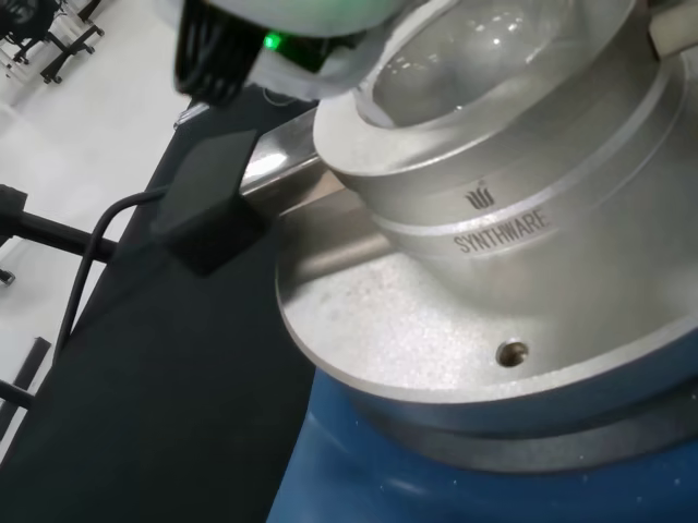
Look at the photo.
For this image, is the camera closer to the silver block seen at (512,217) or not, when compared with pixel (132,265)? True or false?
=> true
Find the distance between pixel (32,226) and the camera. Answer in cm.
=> 51.0
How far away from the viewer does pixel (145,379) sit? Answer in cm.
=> 36.7
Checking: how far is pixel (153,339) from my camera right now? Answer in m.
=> 0.391
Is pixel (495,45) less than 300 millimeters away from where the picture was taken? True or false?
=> true
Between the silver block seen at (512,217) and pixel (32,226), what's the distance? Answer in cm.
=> 47.0
